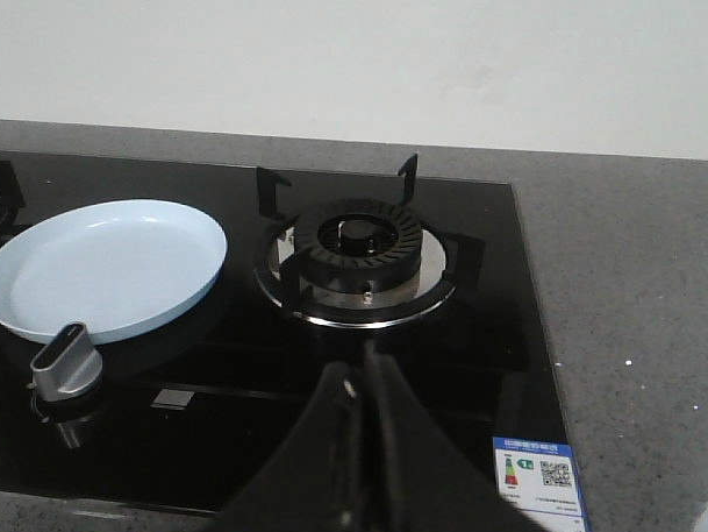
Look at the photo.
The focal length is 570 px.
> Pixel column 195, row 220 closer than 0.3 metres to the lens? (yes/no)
No.
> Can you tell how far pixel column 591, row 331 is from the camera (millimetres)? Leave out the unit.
432
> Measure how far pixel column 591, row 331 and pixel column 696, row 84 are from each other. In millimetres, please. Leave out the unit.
416
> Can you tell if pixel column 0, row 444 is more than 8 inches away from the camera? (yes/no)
Yes.
